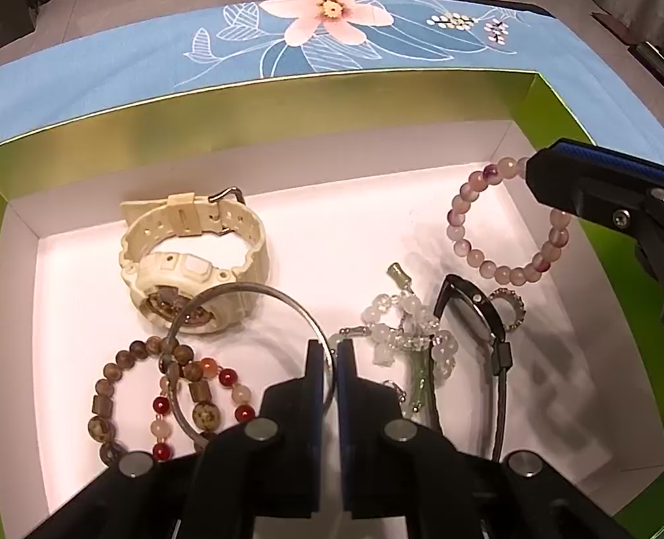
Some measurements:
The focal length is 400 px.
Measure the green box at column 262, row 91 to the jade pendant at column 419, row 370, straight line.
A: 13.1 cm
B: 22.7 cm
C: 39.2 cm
A
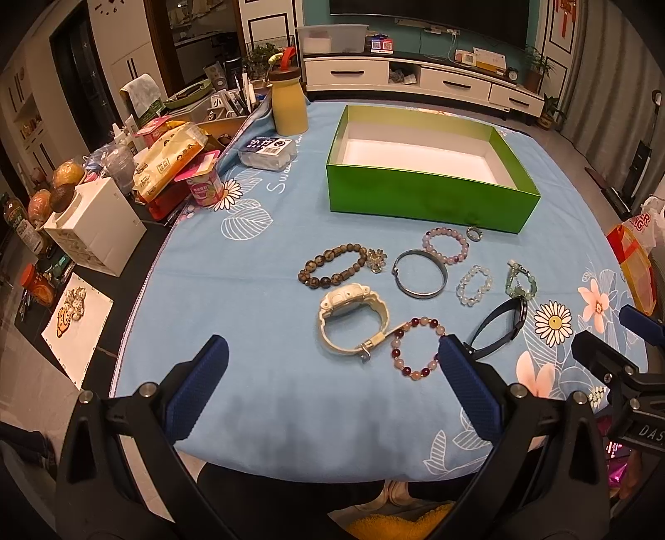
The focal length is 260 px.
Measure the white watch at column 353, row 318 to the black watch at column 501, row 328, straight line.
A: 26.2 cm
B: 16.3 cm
B
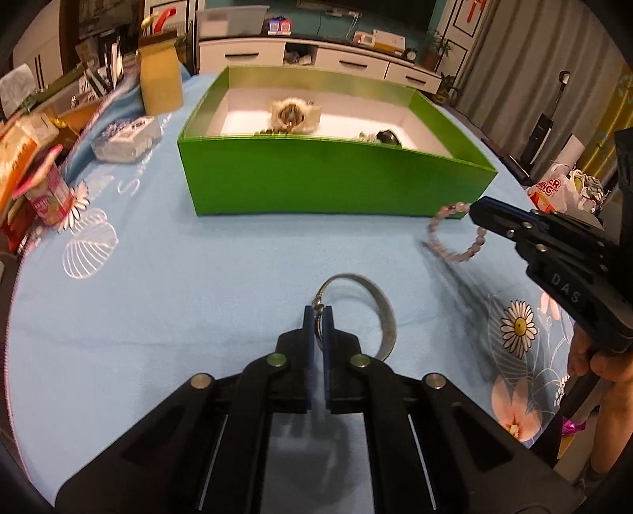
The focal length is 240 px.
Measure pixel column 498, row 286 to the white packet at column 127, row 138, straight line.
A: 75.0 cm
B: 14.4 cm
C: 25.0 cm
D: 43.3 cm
D
